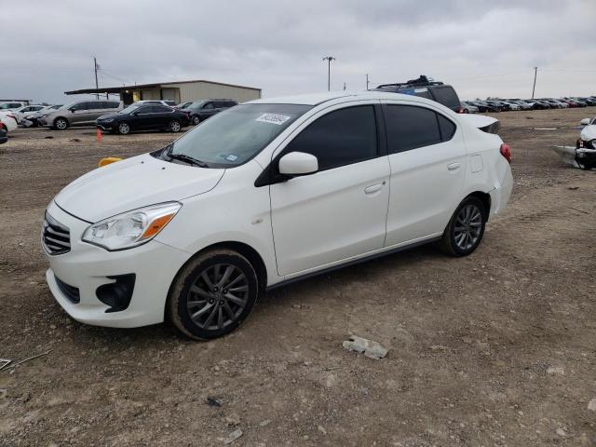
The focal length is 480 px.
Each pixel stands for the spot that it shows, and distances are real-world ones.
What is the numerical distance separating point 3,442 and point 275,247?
197 centimetres

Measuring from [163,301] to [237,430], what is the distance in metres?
1.01

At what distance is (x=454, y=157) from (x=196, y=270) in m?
2.84

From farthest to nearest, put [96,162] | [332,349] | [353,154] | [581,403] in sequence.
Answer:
[96,162] > [353,154] > [332,349] > [581,403]

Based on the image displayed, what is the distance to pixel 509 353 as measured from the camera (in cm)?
333

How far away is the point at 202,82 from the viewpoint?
52.6 metres

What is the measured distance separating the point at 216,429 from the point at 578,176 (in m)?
10.1

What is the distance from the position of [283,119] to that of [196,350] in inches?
73.9

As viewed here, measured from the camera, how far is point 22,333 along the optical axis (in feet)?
11.6

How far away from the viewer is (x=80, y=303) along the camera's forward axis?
315 centimetres

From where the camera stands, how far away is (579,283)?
14.8 ft

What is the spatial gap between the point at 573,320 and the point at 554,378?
38.0 inches

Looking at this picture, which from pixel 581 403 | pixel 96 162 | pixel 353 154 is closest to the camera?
pixel 581 403

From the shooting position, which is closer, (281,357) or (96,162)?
(281,357)

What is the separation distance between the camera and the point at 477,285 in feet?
14.6

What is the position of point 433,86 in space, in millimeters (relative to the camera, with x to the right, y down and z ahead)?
(3693, -3744, 13016)

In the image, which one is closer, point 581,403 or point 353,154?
point 581,403

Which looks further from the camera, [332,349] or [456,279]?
[456,279]

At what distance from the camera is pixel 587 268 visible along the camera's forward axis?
4.86 m

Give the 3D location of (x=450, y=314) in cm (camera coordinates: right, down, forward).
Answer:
(124, 74, 389)

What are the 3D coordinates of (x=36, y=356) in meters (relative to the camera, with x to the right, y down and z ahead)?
(-1.77, 0.90, 3.24)

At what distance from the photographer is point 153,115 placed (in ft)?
72.5

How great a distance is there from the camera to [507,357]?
329cm
